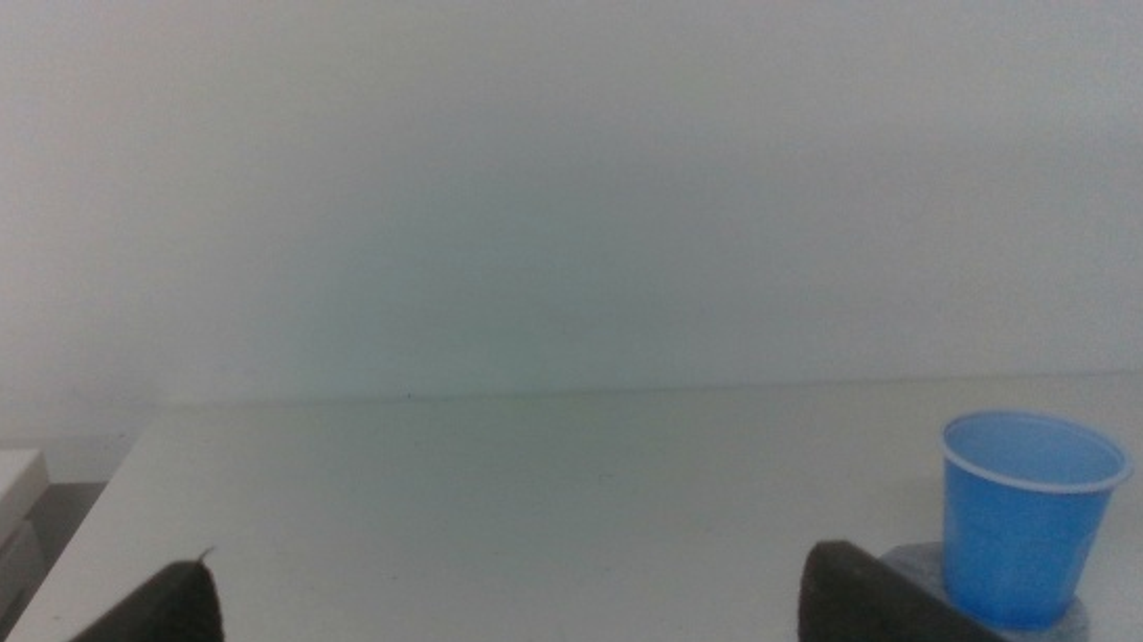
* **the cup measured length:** 3.7 inches.
